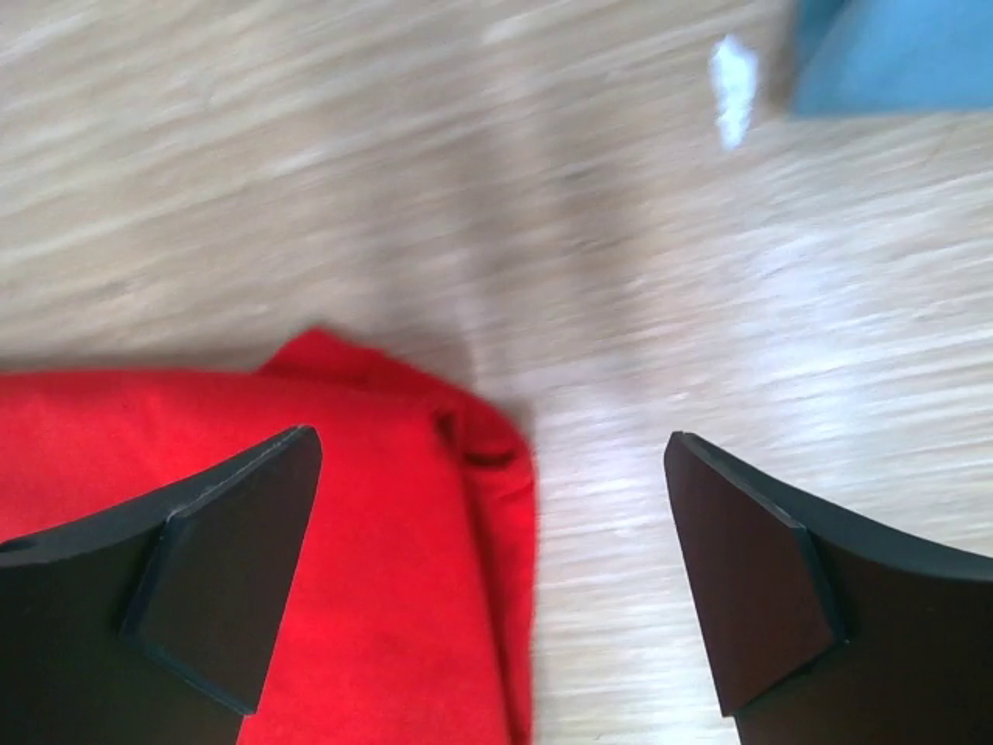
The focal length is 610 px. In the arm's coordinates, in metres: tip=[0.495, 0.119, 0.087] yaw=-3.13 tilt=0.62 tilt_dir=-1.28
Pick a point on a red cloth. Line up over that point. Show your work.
Red cloth: at (401, 647)
Where the gripper would land: (527, 371)
Gap right in the image ≈ -0.048 m
Gap up in the image ≈ -0.117 m
Image right, in the arm's axes = (cos(yaw), sin(yaw)) = (cos(-3.13), sin(-3.13)) = (-1.000, -0.012)
Image up, in the arm's axes = (-sin(yaw), cos(yaw)) = (0.012, -1.000)
Move = gap right × image right + gap up × image up = -0.048 × (-1.000, -0.012) + (-0.117) × (0.012, -1.000) = (0.047, 0.118) m
Target = tip + move = (0.495, 0.119) + (0.047, 0.118) = (0.542, 0.237) m
Distance to move = √(0.047² + 0.118²) = 0.127 m
Already lined up (within 0.02 m)? 0.127 ≥ 0.02, so no
